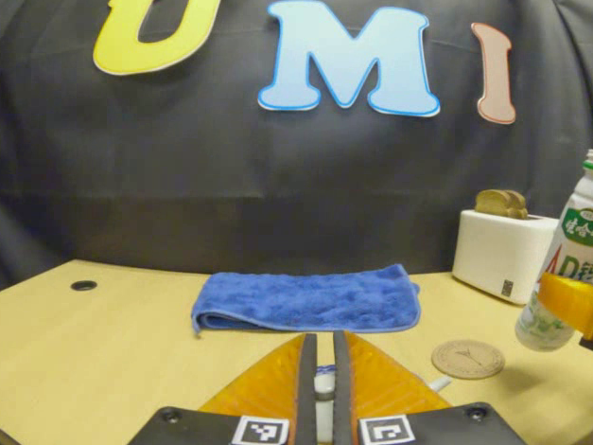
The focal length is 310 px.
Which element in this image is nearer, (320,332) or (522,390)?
(522,390)

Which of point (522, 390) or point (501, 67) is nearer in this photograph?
point (522, 390)

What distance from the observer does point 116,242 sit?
638 millimetres

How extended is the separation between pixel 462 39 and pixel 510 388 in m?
0.858

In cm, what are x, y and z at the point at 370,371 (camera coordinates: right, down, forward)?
(2.7, 6.6, 10.3)

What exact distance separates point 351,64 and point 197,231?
0.532 m

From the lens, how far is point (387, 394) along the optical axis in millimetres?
85

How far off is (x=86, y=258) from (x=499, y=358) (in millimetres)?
880

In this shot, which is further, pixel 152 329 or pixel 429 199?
pixel 429 199

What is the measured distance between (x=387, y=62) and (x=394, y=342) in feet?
2.075

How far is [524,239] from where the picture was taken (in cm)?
42.2

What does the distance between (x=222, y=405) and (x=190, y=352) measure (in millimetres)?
320

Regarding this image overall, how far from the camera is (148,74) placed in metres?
0.550

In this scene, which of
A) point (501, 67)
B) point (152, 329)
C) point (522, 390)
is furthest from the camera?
point (501, 67)

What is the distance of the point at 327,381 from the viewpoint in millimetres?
98

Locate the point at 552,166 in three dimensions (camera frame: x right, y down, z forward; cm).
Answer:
(67.8, -15.9, 58.6)

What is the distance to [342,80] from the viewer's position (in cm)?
58.6

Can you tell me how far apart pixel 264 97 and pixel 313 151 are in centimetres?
16.7

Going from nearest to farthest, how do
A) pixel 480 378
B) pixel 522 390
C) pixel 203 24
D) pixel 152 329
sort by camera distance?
pixel 522 390 → pixel 480 378 → pixel 152 329 → pixel 203 24

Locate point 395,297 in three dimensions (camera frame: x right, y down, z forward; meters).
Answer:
(0.164, 0.146, 0.483)

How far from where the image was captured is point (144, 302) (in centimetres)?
48.7

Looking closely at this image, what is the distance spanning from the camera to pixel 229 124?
0.595 meters

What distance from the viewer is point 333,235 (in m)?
0.649
